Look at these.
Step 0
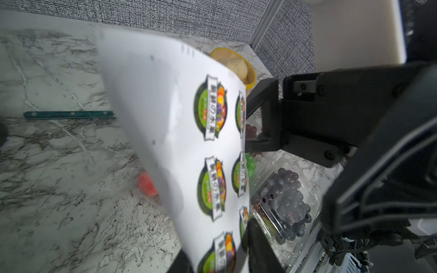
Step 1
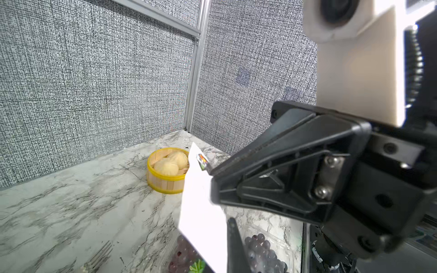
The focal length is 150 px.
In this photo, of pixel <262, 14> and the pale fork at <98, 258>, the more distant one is pixel <262, 14>.
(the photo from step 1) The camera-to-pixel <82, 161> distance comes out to 19.6 inches.
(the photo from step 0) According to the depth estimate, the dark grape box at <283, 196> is 11.8 inches from the camera.
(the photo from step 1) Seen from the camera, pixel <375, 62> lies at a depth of 3.1 inches.
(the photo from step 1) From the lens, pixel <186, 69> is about 29.6 inches away.
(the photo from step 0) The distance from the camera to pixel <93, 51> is 13.7 inches.
